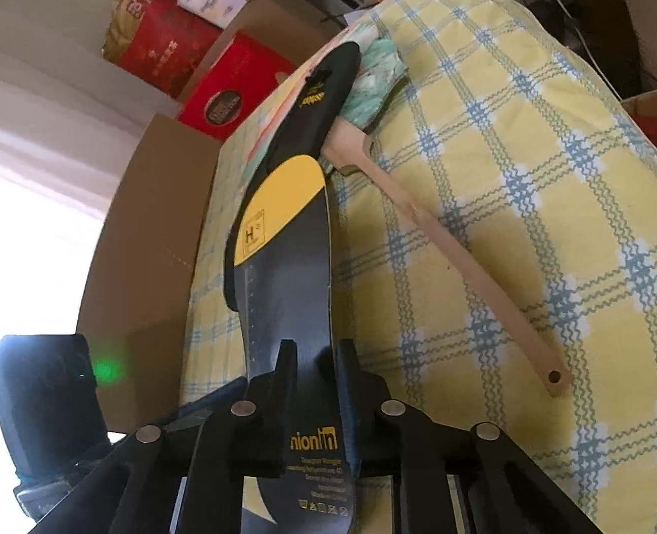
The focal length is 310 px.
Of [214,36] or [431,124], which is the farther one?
[214,36]

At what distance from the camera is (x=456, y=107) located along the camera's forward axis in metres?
0.129

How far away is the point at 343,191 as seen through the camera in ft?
0.569

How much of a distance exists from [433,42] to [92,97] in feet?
2.444

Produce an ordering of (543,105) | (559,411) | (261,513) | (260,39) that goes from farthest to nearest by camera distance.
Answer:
(260,39)
(261,513)
(543,105)
(559,411)

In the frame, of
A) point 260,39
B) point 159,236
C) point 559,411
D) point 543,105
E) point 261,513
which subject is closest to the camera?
point 559,411

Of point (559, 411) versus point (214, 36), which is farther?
point (214, 36)

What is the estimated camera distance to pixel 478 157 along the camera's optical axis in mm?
115

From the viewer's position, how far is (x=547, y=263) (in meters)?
0.084

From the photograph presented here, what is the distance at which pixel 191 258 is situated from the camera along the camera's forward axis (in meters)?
0.319

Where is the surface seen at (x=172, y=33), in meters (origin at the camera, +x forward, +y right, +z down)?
(0.511, -0.360, -0.558)

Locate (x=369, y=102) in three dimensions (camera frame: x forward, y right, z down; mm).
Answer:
(164, 25, -97)

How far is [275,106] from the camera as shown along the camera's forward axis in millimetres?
298

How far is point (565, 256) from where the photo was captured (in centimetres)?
8.0

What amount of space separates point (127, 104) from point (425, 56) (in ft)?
2.485

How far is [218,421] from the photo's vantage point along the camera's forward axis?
7.0 centimetres

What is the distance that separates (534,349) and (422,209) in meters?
0.069

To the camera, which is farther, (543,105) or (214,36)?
(214,36)

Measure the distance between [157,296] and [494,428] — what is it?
11.84 inches

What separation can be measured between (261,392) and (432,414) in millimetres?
60

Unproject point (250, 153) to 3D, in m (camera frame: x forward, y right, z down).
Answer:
(0.308, -0.082, -0.120)

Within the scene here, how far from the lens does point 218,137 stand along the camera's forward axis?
0.699 metres

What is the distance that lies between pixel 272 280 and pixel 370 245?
0.182 ft
